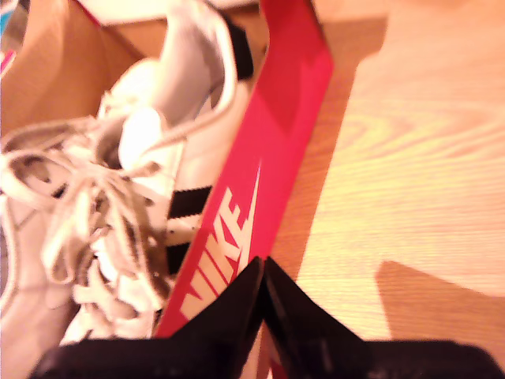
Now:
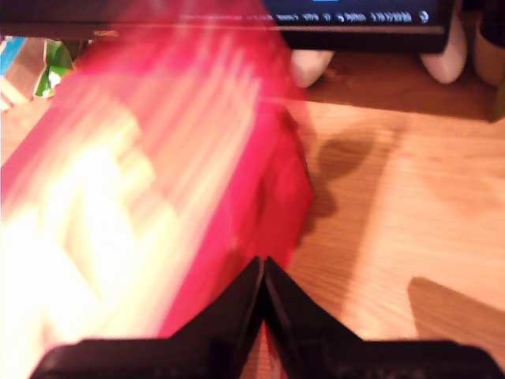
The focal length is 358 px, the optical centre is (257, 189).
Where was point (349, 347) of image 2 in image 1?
on the gripper
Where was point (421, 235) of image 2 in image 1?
[420, 46]
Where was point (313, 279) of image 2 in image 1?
[319, 117]
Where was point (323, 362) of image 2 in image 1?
on the gripper
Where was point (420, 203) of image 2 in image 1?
[415, 20]
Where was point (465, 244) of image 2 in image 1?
[465, 38]
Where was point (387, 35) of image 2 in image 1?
out of view
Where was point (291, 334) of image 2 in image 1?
on the gripper
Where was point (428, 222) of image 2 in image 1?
[426, 33]
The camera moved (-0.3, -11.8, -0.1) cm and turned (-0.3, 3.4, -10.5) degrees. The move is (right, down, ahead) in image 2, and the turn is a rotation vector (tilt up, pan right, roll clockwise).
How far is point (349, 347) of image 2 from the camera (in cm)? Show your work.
In image 1: it moves with the camera, so can't triangulate
Depth ≈ 5.5 cm
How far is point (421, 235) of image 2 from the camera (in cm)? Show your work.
In image 1: (420, 46)
Lens distortion: small
Without the rotation = (420, 46) rotated by (0.3, -3.4, 10.5) degrees = (418, 77)
Disparity in y = 77 - 235 = -158 px
Pixels from centre = 77 - 189 = -112 px
Depth = (focal length · move down - pixels from centre · move ahead) / disparity = (358 · (-11.8) - (-112) · (-0.1)) / (-158) = (-4224.4 - 11.2) / (-158) = -4235.6 / (-158) = 26.8 cm
